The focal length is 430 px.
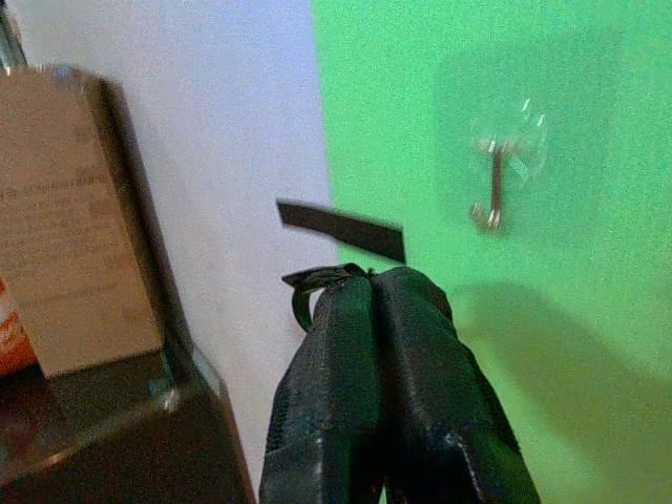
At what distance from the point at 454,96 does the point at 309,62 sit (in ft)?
0.29

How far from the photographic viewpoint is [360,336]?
7.0 centimetres

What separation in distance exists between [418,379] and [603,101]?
81 mm

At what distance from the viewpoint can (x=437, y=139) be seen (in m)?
0.14

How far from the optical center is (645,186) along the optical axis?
0.10 m

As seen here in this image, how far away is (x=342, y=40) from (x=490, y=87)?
74 mm

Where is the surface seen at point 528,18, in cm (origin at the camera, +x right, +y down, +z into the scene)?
(4.8, -5.7, 10.6)

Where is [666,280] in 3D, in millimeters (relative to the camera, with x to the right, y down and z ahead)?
(76, 8, 97)

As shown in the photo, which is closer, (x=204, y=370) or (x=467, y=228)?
(x=467, y=228)

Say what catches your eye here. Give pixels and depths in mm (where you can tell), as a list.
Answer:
- key ring [303,288]
- empty hook [496,189]: 126 mm

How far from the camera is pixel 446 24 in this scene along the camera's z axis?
126mm

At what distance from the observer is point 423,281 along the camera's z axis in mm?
93

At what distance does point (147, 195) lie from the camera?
64.1cm

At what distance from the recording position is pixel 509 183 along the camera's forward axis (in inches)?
4.80

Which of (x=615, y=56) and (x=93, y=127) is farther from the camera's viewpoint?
(x=93, y=127)

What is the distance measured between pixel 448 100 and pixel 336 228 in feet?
0.32

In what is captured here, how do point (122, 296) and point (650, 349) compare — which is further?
point (122, 296)

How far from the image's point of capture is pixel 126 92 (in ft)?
1.84
